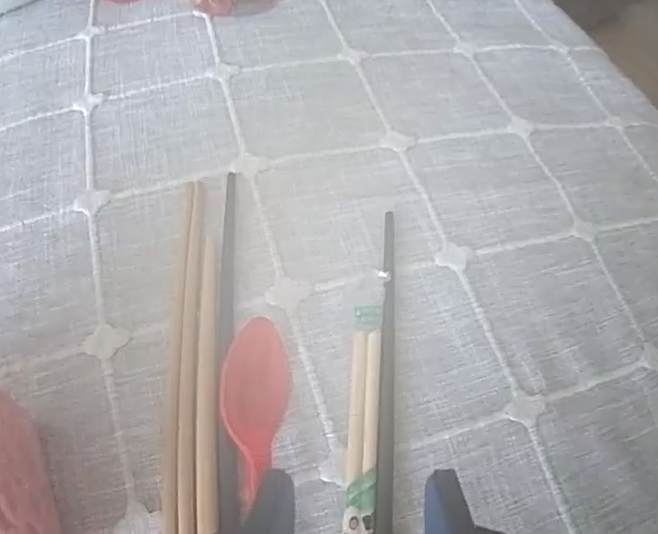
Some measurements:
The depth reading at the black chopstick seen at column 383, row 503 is 0.169 meters.
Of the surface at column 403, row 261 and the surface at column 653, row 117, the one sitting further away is the surface at column 653, row 117.
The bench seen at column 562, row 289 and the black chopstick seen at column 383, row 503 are 0.123 meters apart.
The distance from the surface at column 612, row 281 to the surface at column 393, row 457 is 0.135 meters.
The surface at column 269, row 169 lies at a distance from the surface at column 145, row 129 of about 0.067 meters.
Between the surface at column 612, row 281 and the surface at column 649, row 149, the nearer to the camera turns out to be the surface at column 612, row 281.
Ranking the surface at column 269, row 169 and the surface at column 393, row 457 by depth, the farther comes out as the surface at column 269, row 169.
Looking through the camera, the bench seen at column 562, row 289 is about 0.226 meters away.
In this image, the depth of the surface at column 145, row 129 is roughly 0.255 meters.
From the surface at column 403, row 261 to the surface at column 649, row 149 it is 0.185 meters.
